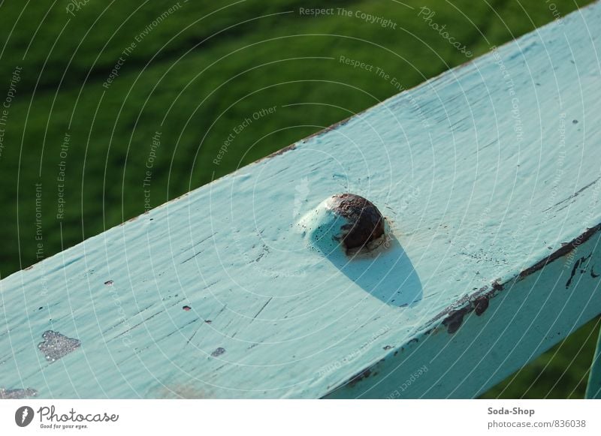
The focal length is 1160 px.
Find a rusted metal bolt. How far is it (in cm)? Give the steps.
Location: (344, 225)
Edge pixels: (299, 225), (385, 224)
Size in pixels = sqrt((385 - 299)**2 + (225 - 224)**2) = 86 px
Actual size ~ 2.4 cm
Distance from the camera = focal length * actual size / size in pixels = 1160 * 2.4 / 86 = 32.4 cm
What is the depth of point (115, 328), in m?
0.301
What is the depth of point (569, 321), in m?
0.339
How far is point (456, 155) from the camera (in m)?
0.352
